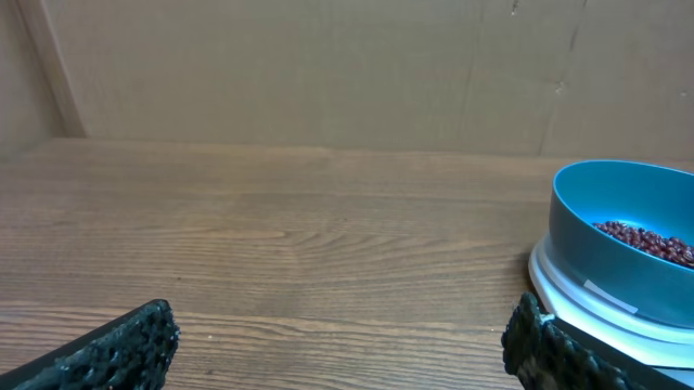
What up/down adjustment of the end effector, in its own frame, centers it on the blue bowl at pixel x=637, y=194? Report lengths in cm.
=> 7.6 cm down
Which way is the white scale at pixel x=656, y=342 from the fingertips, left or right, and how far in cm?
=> 22.7 cm to the right
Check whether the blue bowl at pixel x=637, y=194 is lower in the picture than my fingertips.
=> no
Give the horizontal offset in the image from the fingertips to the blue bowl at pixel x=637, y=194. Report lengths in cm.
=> 28.3 cm to the right
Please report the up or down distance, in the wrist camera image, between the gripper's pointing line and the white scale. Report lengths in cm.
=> 13.8 cm down
